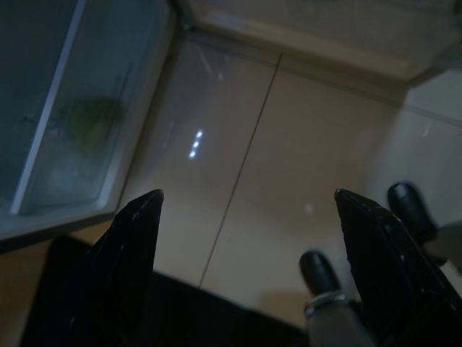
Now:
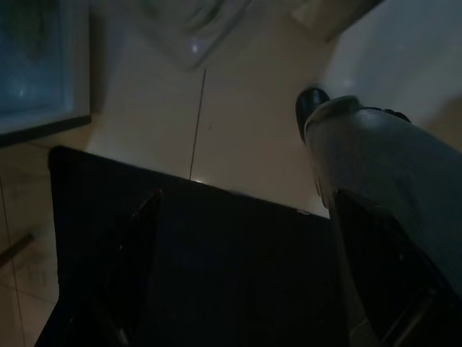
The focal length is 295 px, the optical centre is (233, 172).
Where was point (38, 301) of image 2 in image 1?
out of view
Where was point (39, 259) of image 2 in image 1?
out of view
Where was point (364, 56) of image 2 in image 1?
hidden
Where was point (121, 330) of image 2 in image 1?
on the gripper
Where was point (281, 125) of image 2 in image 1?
[292, 264]
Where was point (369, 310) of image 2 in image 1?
on the gripper
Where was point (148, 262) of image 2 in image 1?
on the gripper
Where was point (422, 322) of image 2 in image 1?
on the gripper
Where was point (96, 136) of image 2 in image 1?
hidden
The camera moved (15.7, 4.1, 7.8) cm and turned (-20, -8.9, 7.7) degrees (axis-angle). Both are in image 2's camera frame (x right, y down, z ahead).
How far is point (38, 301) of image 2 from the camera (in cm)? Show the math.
Same point in image 1: out of view, so can't triangulate
Estimated depth ≈ 94.8 cm
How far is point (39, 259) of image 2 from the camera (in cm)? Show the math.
Same point in image 1: out of view, so can't triangulate
Estimated depth ≈ 89.5 cm
